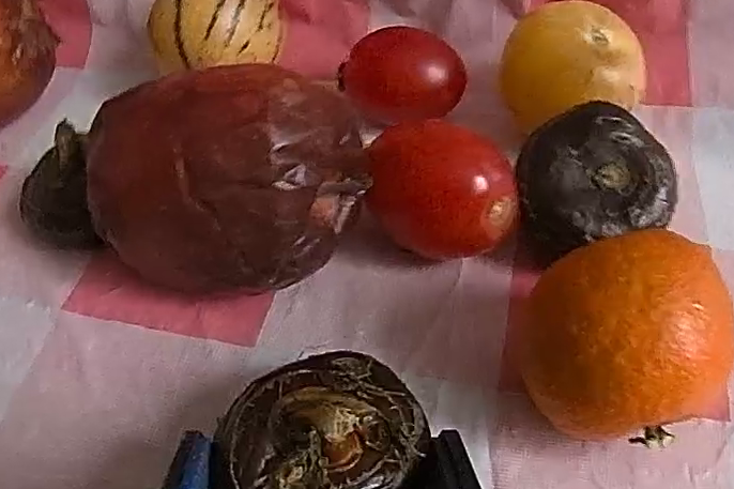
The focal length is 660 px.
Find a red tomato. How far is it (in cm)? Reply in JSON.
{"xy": [443, 194], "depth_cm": 14.7}
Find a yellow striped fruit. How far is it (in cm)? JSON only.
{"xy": [217, 15], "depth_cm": 19.1}
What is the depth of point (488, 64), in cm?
21.1
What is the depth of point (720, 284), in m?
0.106
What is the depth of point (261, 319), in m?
0.161
